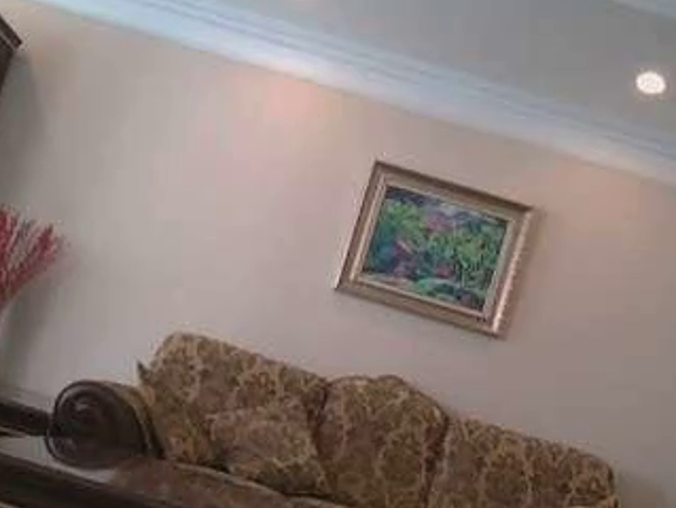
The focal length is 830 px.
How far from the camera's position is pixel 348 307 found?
3.880 meters

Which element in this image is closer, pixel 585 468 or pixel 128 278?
pixel 585 468

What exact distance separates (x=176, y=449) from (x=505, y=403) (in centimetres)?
157.3

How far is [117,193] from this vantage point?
4.013 m

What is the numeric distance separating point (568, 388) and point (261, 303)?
1.481 meters

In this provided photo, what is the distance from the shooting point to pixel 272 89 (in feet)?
13.461

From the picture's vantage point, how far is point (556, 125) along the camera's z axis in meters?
4.044

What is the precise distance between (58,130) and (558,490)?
2.824 metres

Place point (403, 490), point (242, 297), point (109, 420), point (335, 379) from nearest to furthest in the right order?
point (109, 420)
point (403, 490)
point (335, 379)
point (242, 297)

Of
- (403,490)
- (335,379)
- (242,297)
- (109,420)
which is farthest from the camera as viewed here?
(242,297)

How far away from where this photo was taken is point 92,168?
4.039m

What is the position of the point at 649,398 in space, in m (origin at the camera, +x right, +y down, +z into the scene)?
(1.448, 0.672, 3.751)

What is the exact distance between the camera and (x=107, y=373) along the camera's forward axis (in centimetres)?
378.6

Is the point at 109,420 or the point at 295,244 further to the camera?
the point at 295,244

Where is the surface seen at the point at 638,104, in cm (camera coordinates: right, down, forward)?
(136.4, -67.1, 381.2)

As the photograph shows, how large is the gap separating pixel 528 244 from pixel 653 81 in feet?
2.914

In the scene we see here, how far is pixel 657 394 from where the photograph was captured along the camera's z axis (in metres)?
3.754

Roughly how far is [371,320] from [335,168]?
745 mm

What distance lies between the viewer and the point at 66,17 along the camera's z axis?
13.768ft

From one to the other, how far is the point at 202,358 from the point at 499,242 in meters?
1.471

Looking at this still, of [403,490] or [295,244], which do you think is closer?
[403,490]

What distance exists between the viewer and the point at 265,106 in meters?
4.086

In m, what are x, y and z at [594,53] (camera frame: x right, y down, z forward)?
(1.064, -0.823, 3.522)
